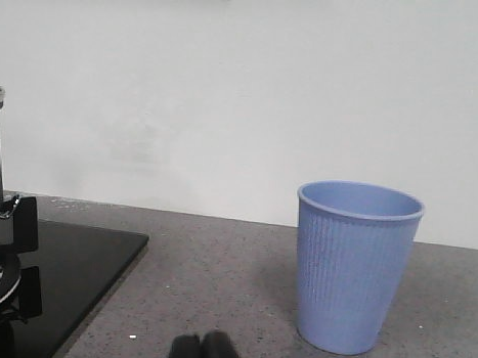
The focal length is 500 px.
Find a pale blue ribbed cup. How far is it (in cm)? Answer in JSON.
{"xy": [354, 267], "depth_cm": 31.3}
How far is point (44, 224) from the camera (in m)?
0.52
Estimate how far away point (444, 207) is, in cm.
55.7
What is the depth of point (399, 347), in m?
0.36
